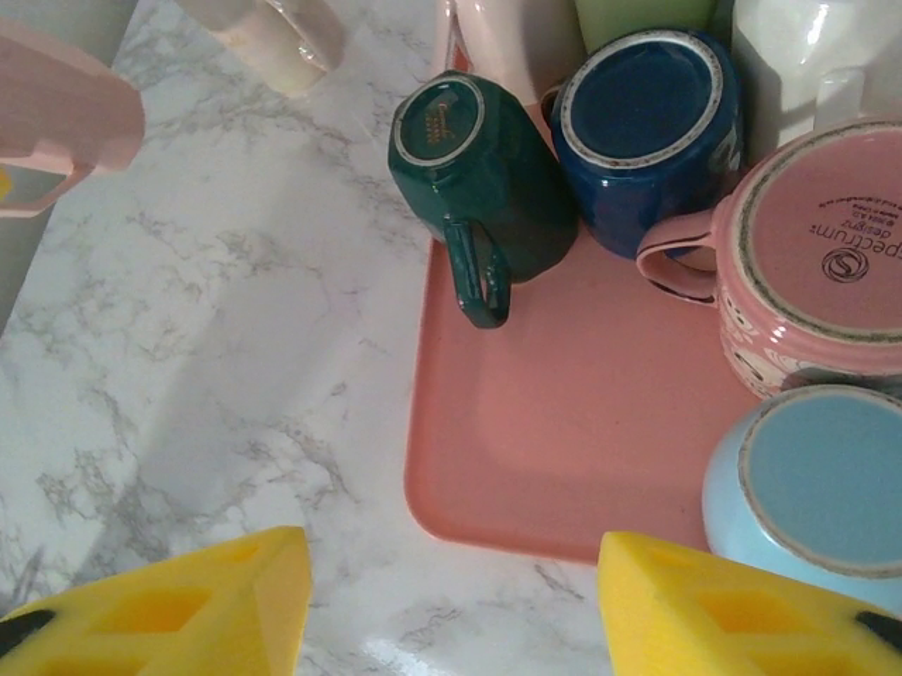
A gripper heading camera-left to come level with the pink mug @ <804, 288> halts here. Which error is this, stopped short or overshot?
Overshot
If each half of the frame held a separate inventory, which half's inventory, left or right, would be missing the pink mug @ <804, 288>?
Left
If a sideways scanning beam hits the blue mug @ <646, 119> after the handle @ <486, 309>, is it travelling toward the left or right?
Right
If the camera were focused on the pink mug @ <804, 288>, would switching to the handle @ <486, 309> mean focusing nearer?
No
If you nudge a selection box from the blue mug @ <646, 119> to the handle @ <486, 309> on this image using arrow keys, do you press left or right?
Left
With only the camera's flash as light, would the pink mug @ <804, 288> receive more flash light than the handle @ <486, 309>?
Yes
